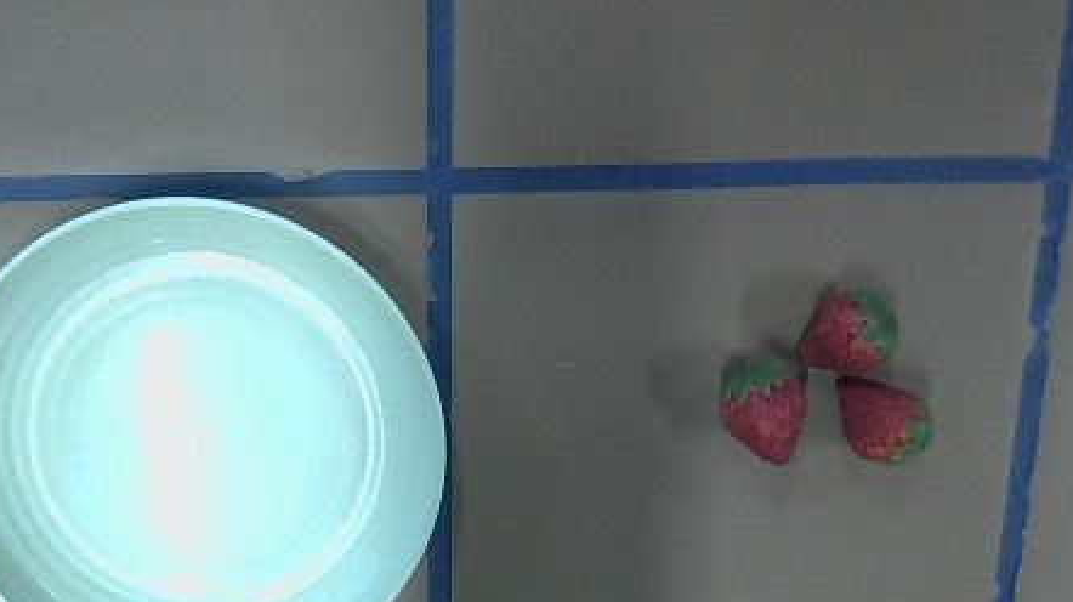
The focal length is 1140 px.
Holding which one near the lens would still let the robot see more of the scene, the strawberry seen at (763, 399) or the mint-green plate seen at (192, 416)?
The strawberry
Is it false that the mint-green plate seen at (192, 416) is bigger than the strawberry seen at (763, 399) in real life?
No
